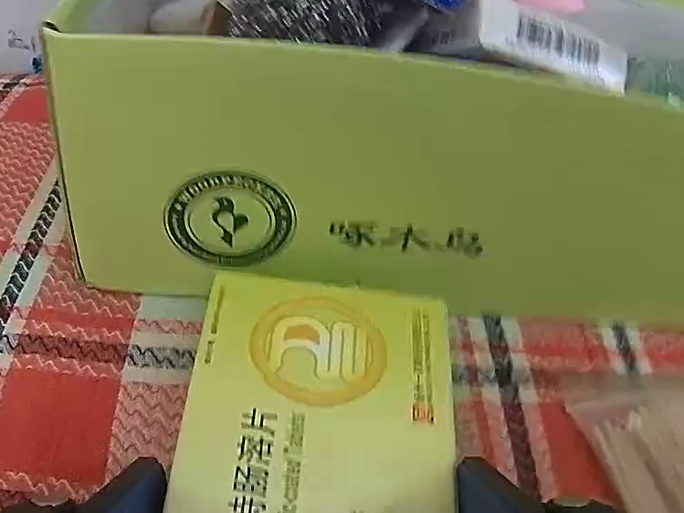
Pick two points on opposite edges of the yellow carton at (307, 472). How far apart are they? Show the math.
Physical size ≈ 6.0 cm
Endpoints: (170, 473), (454, 471)
Size in pixels = √((454 - 170)² + (473 - 471)²) = 284 px
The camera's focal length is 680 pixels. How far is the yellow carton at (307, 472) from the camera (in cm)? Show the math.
Distance from the camera = focal length × physical size / size in pixels = 680 × 6.0 / 284 = 14.4 cm
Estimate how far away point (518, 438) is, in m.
0.188
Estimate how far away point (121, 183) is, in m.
0.175
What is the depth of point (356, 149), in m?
0.169
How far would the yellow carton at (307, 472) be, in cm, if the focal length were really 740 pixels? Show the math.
Distance from the camera = focal length × physical size / size in pixels = 740 × 6.0 / 284 = 15.6 cm
